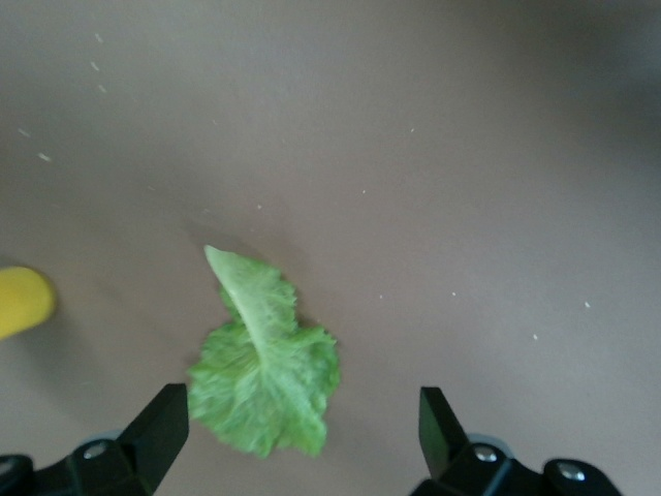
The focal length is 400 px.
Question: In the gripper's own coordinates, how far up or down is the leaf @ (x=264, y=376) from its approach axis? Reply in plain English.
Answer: Move the gripper 4.8 cm down.

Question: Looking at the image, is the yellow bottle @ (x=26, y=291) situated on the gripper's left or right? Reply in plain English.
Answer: Should be left.

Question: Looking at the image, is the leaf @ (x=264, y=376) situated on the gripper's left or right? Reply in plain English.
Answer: Should be left.

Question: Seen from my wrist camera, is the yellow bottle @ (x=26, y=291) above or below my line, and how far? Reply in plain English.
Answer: 1.6 cm up.

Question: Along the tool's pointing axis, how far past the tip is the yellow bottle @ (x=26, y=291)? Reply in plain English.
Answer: 12.4 cm in the pointing direction.

